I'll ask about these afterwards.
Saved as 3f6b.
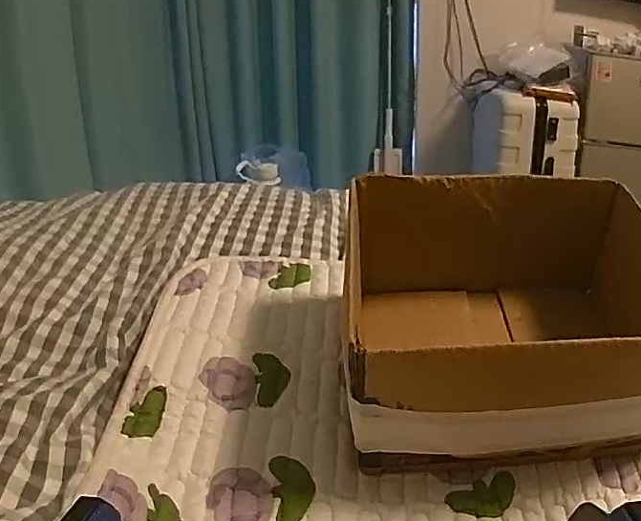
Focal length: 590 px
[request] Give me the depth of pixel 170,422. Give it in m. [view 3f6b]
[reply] roughly 0.36 meters
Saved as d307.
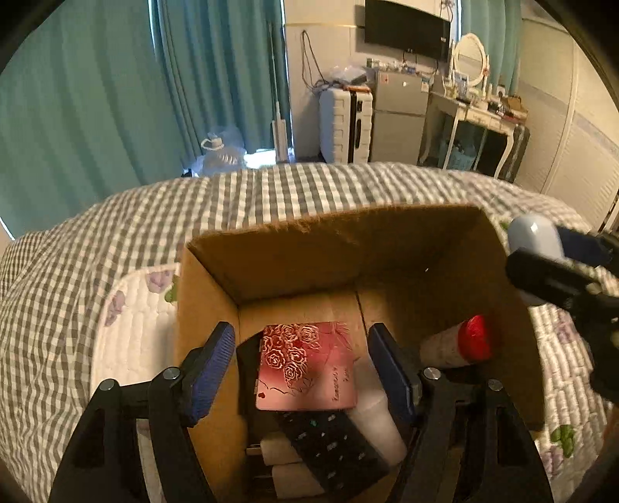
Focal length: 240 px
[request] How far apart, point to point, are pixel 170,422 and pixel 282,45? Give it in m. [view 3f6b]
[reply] roughly 2.04 meters
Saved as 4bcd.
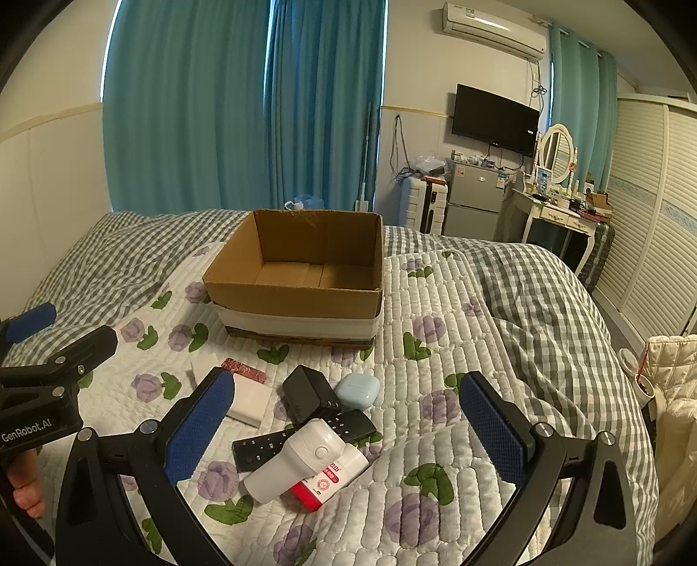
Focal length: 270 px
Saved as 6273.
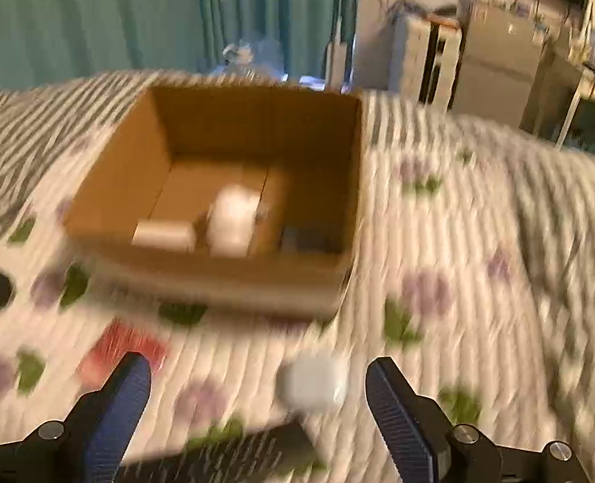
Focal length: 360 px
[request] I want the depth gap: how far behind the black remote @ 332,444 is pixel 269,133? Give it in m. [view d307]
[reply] roughly 1.64 meters
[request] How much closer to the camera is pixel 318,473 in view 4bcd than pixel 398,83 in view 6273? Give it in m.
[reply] 1.41 meters
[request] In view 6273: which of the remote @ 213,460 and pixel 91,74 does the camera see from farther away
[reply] pixel 91,74
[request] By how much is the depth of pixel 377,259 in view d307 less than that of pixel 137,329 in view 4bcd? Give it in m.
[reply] 0.11 meters
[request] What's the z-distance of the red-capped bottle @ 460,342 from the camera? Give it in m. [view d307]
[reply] roughly 0.14 meters
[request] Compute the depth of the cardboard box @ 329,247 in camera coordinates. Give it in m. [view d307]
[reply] roughly 0.17 meters
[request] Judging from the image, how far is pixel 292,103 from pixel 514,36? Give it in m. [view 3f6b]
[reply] roughly 0.89 meters
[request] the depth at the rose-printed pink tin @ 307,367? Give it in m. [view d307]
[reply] roughly 0.15 meters
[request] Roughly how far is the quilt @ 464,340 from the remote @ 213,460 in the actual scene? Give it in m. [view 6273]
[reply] roughly 0.20 meters
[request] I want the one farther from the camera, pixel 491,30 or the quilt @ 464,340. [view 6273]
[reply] pixel 491,30
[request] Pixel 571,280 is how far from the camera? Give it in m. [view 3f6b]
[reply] roughly 0.47 meters
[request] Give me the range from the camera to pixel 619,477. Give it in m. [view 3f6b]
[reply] roughly 0.33 meters
